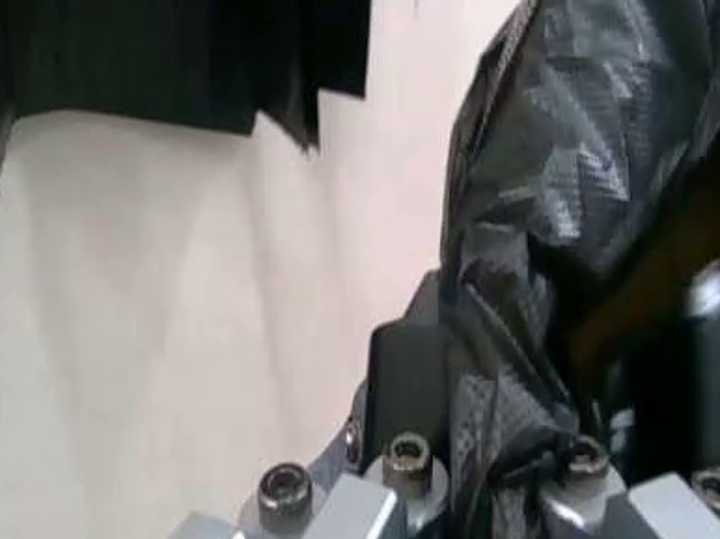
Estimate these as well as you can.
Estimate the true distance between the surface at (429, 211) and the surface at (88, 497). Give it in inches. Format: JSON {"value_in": 12.5}
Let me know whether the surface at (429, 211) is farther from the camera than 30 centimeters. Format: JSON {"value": true}
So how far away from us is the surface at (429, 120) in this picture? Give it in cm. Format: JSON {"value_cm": 50.9}
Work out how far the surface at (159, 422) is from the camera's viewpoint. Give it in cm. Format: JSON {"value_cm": 46.0}
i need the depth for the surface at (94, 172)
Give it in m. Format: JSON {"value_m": 0.393}
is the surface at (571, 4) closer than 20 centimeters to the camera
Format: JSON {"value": true}
